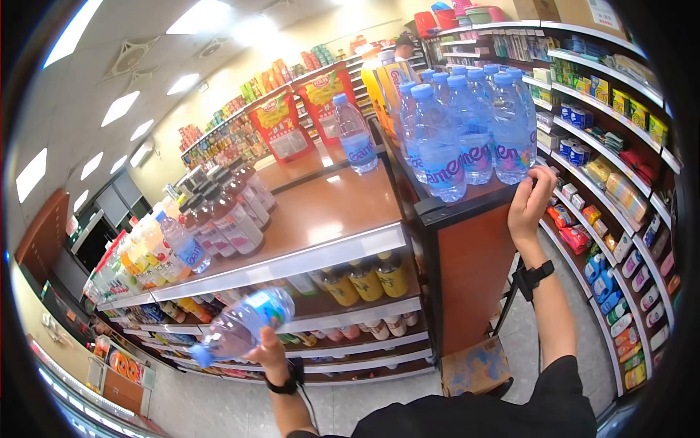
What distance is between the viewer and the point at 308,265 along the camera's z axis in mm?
412

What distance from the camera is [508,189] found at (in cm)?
31.9

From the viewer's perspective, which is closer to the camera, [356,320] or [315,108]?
[356,320]

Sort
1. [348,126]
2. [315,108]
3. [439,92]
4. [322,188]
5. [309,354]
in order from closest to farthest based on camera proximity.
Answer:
1. [439,92]
2. [348,126]
3. [315,108]
4. [322,188]
5. [309,354]

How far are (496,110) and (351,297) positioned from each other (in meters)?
0.523

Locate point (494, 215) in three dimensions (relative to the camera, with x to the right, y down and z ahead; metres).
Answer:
(0.254, -0.015, 0.327)

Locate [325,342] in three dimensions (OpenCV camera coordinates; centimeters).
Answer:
(-9.4, 49.0, 84.1)

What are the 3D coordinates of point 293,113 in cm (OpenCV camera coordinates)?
(-18.7, -38.0, 68.8)

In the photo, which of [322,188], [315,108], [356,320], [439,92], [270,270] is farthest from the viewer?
[322,188]

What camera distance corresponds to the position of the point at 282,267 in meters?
0.419

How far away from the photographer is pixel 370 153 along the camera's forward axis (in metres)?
0.508

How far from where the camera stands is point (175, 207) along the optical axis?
54.1 centimetres

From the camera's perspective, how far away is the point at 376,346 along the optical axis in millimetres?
945

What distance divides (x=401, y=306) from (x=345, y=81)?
705 millimetres

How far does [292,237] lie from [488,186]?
2.369 feet

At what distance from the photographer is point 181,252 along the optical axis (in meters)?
0.450

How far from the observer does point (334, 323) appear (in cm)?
59.7

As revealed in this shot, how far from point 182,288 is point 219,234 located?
259mm

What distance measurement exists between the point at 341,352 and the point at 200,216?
868 millimetres

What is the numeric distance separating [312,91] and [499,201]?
630 mm

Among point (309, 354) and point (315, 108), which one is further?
point (309, 354)

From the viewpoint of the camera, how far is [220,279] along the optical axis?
1.520ft

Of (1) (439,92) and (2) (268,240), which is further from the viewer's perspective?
(2) (268,240)
